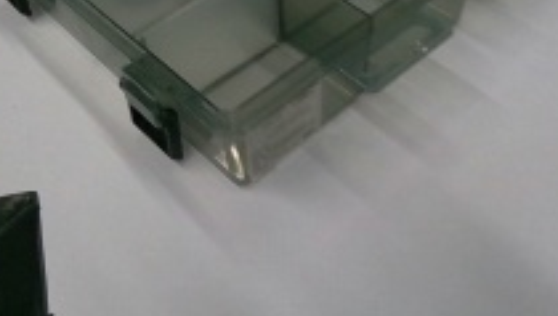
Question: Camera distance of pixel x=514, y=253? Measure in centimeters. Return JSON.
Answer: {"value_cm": 18.4}

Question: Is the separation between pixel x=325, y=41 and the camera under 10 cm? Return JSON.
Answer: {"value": false}

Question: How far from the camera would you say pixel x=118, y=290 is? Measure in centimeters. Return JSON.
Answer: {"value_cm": 18.4}

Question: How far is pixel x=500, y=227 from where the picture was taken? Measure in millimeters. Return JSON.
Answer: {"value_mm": 191}

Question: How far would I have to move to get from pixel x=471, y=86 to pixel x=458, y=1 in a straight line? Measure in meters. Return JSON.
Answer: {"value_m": 0.035}

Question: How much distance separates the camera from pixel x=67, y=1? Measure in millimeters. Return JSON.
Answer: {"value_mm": 219}

